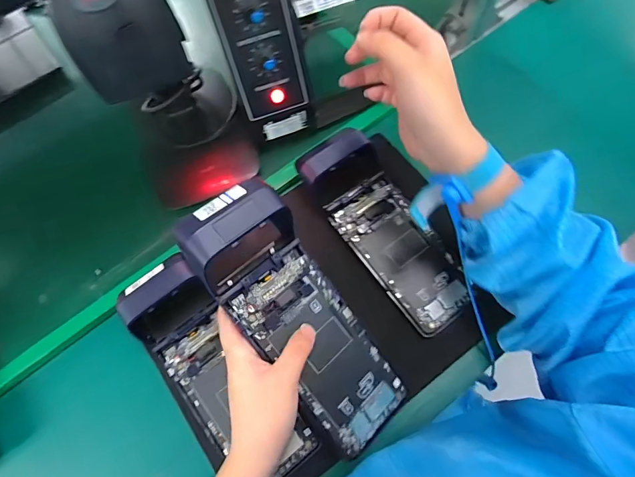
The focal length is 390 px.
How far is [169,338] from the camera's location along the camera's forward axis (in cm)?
37.3

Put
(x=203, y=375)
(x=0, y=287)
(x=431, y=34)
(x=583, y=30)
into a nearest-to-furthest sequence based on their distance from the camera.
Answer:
(x=431, y=34)
(x=203, y=375)
(x=0, y=287)
(x=583, y=30)

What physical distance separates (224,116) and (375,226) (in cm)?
21.9

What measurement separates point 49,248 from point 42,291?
5.3 cm

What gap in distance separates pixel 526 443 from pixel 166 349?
1.018 ft

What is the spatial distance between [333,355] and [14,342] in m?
0.329

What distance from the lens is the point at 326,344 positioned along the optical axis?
1.030 feet

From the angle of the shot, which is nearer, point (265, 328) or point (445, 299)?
point (265, 328)

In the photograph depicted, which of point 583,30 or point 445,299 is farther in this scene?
point 583,30

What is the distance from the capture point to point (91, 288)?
41.3cm

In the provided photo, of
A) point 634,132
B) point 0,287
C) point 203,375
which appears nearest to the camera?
point 203,375

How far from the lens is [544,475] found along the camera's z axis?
21.6 cm

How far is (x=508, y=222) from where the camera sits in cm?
28.0

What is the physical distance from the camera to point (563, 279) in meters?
0.281

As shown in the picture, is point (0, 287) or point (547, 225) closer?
point (547, 225)

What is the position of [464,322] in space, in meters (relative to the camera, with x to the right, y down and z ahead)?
(0.146, 0.083, 0.380)

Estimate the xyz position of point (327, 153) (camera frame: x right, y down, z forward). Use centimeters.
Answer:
(1.1, -8.8, 39.9)

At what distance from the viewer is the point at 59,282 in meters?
0.418

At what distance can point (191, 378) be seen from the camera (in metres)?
0.367

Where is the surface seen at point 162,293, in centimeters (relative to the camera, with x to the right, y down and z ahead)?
(-14.2, 5.1, 36.1)

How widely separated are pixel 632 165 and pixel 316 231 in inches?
39.60

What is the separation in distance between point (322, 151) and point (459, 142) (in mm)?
161

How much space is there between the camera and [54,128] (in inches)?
21.34
